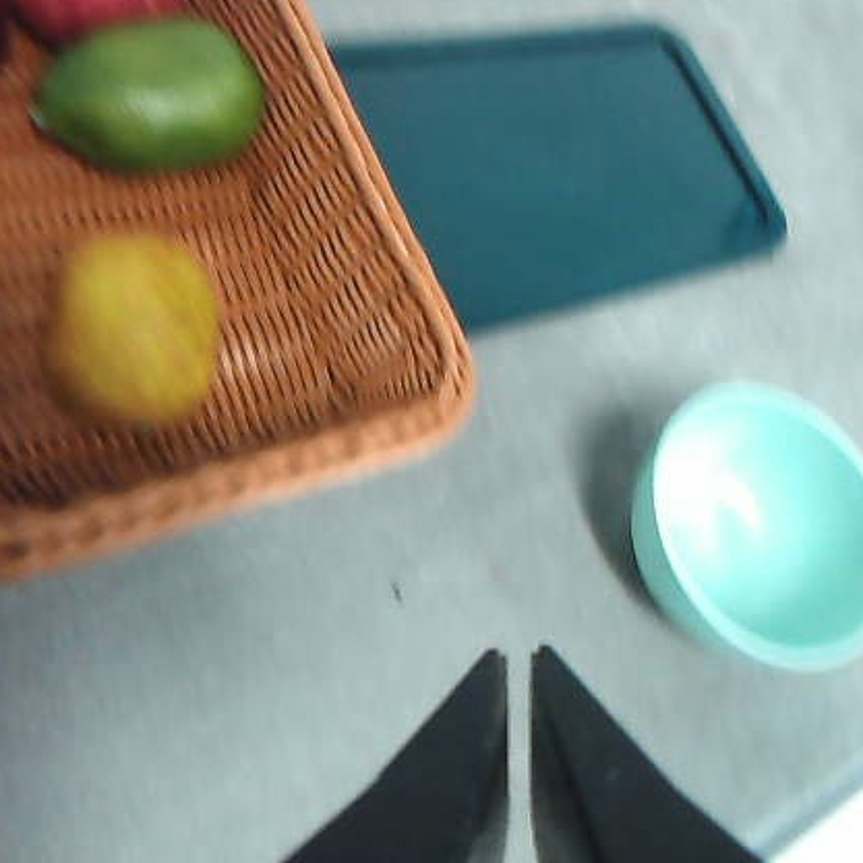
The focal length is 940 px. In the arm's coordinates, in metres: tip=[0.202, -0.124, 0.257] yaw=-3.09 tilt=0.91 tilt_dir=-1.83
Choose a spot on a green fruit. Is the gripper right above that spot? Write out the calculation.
Green fruit: pixel (147, 96)
Where the gripper would land: (274, 853)
Gap right in the picture ≈ -0.084 m
Gap up in the picture ≈ 0.246 m
Picture right, in the arm's axes = (cos(yaw), sin(yaw)) = (cos(-3.09), sin(-3.09)) = (-0.999, -0.052)
Picture up, in the arm's axes = (-sin(yaw), cos(yaw)) = (0.052, -0.999)
Move = gap right × picture right + gap up × picture up = -0.084 × (-0.999, -0.052) + 0.246 × (0.052, -0.999) = (0.097, -0.241) m
Target = tip + move = (0.202, -0.124) + (0.097, -0.241) = (0.299, -0.365) m
Length of the move = √(0.097² + (-0.241)²) = 0.260 m
Lined up (within 0.02 m)? 0.260 ≥ 0.02, so no
